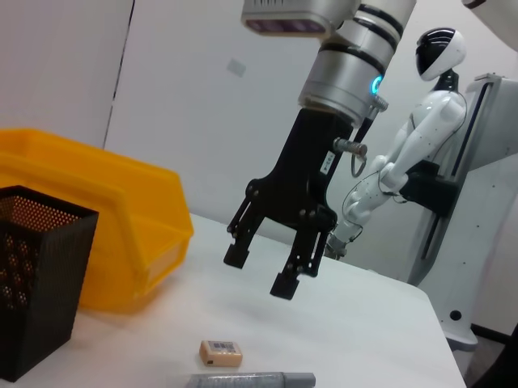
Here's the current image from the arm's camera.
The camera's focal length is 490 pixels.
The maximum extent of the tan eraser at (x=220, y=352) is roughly 3.7 cm.
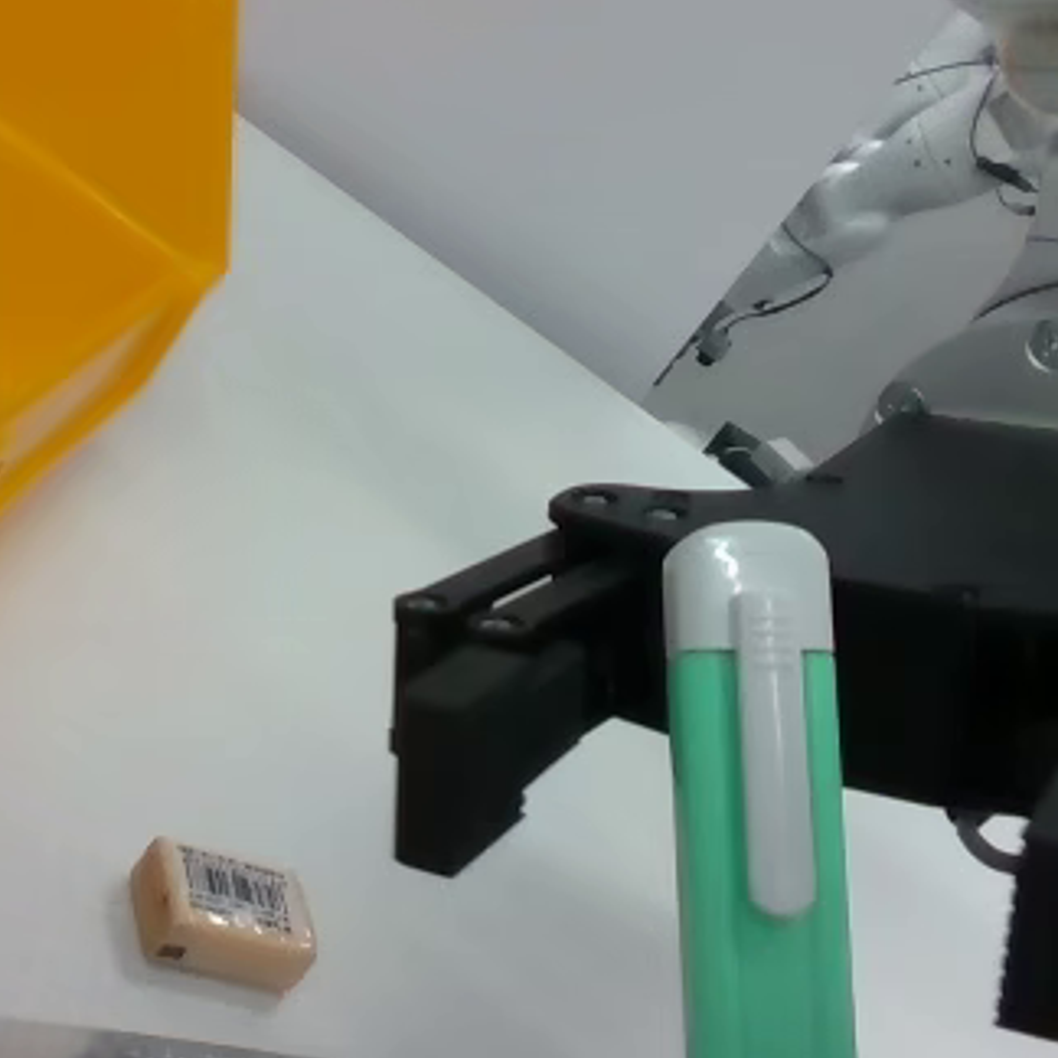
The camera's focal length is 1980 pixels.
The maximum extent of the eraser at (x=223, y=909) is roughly 3.6 cm.
